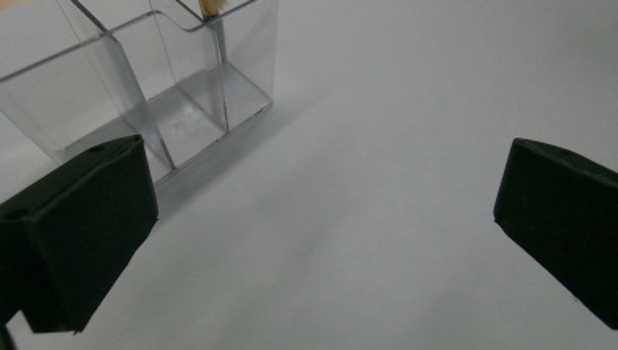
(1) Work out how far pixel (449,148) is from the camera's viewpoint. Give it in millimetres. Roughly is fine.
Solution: 240
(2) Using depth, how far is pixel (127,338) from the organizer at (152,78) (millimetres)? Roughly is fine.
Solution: 122
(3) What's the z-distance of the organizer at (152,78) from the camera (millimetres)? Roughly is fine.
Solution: 147
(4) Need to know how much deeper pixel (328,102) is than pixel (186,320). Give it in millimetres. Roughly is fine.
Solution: 81
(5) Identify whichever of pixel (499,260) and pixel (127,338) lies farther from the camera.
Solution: pixel (499,260)
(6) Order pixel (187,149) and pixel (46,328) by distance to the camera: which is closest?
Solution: pixel (46,328)
